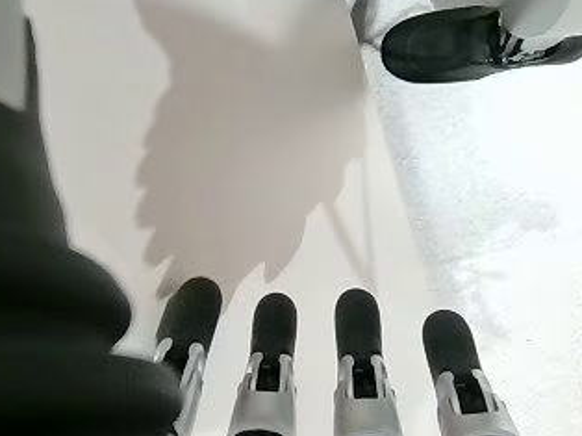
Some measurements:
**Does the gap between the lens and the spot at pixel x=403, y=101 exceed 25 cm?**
yep

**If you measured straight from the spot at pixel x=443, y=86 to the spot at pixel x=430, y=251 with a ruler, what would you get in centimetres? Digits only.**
16.4

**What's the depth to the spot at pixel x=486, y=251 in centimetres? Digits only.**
58.1

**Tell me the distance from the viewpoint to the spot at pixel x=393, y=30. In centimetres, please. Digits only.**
52.8

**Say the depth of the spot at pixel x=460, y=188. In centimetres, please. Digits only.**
57.4

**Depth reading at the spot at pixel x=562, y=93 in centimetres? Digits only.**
53.6

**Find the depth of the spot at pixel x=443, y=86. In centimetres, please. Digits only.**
55.6

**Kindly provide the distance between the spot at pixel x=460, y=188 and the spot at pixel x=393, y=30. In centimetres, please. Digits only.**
16.7

